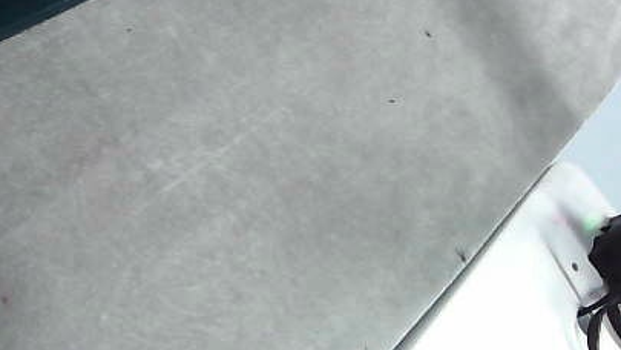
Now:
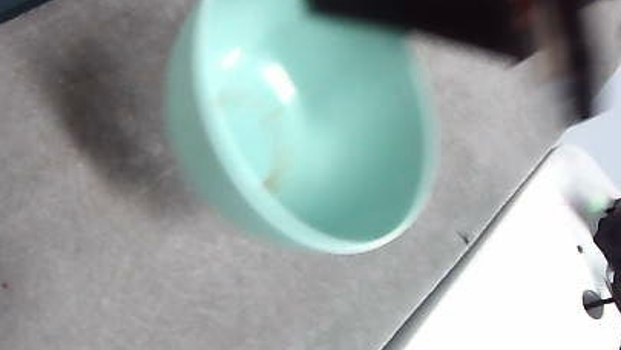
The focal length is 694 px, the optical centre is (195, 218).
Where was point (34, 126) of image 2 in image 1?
[35, 141]
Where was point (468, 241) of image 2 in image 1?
[465, 259]
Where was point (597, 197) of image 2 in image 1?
[592, 215]
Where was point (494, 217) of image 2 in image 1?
[491, 234]
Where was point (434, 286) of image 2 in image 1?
[432, 303]
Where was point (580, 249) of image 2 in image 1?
[575, 267]
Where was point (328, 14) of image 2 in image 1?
moved
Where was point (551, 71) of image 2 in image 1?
moved
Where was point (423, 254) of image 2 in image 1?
[421, 271]
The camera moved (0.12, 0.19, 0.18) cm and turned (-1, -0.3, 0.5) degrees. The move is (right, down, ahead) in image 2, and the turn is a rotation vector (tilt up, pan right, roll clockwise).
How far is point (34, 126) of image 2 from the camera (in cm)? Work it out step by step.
Match in image 1: (35, 141)
Lens distortion: small
Corrected for the turn = (35, 141) rotated by (1, 0.3, -0.5) degrees = (38, 130)
Shift in x = 38 - 34 = 4 px, too small to triangulate
Estimated depth: about 32.8 cm
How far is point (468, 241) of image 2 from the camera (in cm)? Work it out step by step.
Match in image 1: (465, 259)
Lens distortion: small
Corrected for the turn = (465, 259) rotated by (1, 0.3, -0.5) degrees = (469, 245)
Shift in y = 245 - 241 = 4 px, too small to triangulate
Estimated depth: about 43.2 cm
